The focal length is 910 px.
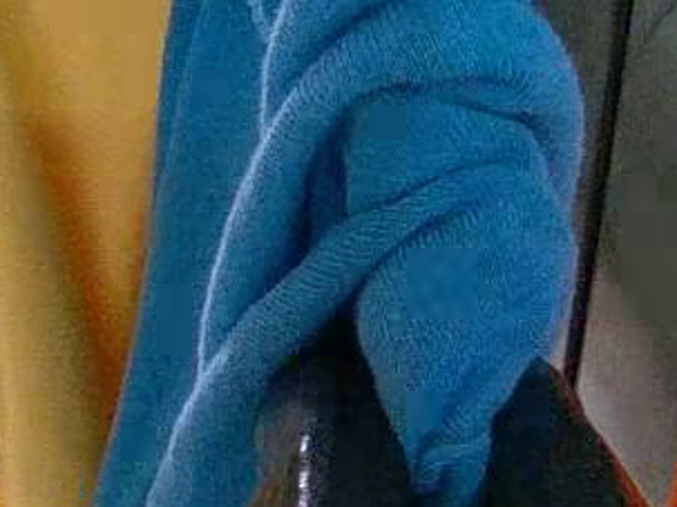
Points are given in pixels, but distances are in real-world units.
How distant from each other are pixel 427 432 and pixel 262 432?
1.6 cm

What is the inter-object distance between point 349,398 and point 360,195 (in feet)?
0.06

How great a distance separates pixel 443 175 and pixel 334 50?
0.055 ft

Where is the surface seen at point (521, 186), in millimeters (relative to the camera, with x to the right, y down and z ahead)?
(16, -6, 79)

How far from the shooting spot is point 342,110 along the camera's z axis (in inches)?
3.32

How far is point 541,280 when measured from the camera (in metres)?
0.08

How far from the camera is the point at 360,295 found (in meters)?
0.08

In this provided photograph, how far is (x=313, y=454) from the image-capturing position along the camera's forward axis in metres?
0.07

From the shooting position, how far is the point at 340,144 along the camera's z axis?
86 millimetres

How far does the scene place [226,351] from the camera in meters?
0.09

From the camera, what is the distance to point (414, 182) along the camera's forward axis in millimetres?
79

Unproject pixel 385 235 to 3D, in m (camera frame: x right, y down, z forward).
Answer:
(0.004, -0.001, 0.077)

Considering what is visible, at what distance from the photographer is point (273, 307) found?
0.270 feet

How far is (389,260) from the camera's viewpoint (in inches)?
3.05

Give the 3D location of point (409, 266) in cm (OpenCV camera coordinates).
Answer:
(0.6, 0.1, 7.6)
